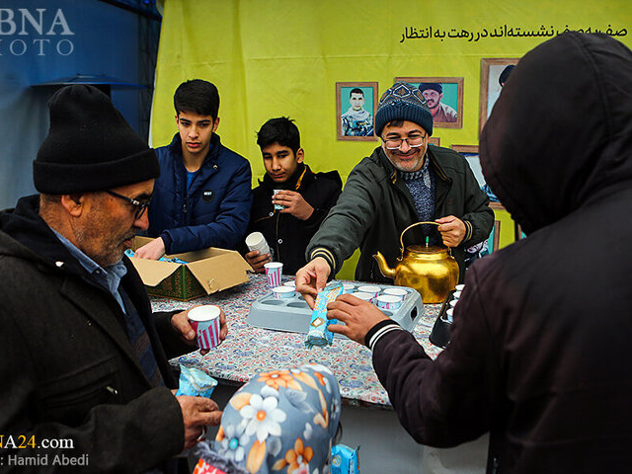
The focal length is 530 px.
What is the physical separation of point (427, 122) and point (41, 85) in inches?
132

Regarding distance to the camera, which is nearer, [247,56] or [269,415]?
[269,415]

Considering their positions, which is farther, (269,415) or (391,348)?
(391,348)

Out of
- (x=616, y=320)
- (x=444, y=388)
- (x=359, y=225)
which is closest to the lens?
(x=616, y=320)

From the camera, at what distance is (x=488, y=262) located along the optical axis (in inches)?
42.0

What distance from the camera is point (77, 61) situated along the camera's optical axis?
183 inches

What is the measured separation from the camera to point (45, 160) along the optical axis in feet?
4.44

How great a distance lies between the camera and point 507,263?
103 centimetres

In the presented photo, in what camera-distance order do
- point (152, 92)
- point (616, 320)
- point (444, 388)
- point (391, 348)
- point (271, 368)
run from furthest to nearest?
point (152, 92)
point (271, 368)
point (391, 348)
point (444, 388)
point (616, 320)

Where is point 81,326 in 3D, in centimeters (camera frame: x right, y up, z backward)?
(-60, -23, -134)

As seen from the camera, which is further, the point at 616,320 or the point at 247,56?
the point at 247,56

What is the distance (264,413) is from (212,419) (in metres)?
0.31

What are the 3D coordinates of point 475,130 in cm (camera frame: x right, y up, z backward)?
(125, 83, -419)

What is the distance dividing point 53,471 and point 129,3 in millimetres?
4685

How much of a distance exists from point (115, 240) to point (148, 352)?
40cm

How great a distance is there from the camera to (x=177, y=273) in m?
2.78

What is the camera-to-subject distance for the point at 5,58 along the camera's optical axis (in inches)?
172

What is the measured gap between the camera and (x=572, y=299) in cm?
95

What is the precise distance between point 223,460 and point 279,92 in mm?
3825

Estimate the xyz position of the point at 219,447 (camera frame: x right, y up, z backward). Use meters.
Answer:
(-0.23, -0.49, -1.24)

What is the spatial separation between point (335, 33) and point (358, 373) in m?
3.21

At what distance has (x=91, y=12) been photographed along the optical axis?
15.1 ft

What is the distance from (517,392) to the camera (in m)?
1.05
